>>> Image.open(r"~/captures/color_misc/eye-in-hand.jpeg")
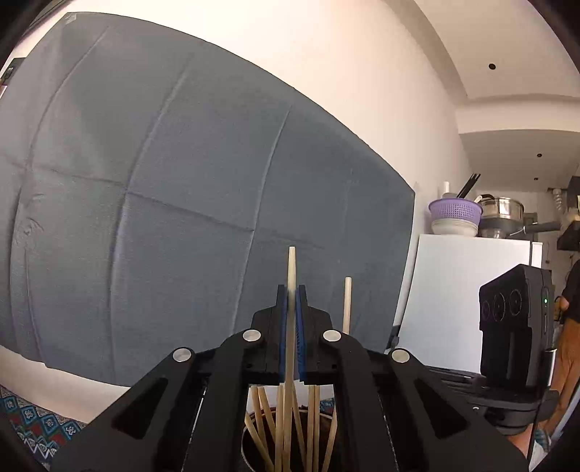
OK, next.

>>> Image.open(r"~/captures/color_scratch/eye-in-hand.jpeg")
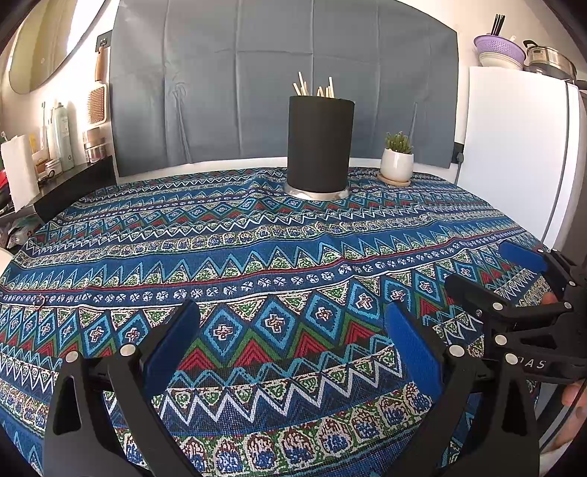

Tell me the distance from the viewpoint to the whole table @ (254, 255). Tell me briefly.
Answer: 22.5 centimeters.
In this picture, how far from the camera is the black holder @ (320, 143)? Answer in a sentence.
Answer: I'd say 32.6 centimeters.
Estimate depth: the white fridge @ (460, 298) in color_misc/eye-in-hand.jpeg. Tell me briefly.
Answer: 57.9 centimeters.
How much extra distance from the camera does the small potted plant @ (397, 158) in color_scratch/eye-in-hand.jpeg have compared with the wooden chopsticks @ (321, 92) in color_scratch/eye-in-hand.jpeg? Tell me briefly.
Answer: by 8.3 centimeters
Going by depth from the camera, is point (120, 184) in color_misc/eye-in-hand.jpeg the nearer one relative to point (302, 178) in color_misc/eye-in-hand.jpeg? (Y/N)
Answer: Y
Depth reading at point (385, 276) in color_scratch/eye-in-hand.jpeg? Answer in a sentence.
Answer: It's 20.5 centimeters away.
